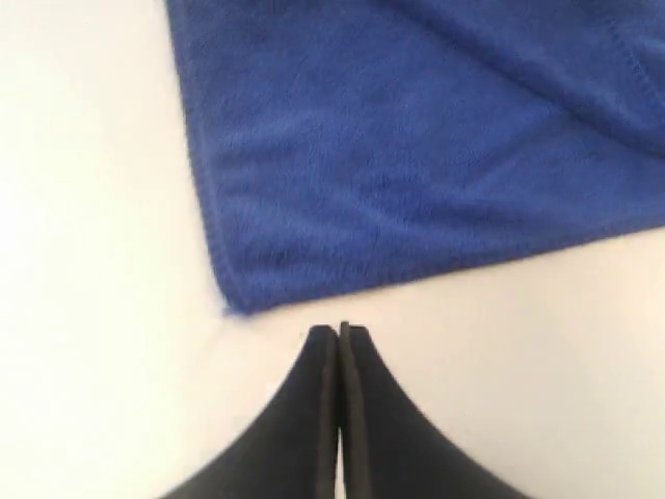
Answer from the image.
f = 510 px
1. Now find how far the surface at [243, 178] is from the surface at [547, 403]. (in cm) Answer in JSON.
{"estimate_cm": 13.4}
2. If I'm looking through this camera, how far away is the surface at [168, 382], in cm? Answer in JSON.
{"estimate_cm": 16.5}
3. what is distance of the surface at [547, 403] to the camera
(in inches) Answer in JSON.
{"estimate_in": 6.9}
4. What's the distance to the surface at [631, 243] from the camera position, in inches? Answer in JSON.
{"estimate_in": 8.0}
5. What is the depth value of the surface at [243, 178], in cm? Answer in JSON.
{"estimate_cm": 19.3}
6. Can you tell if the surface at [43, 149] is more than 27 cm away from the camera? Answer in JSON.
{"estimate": false}
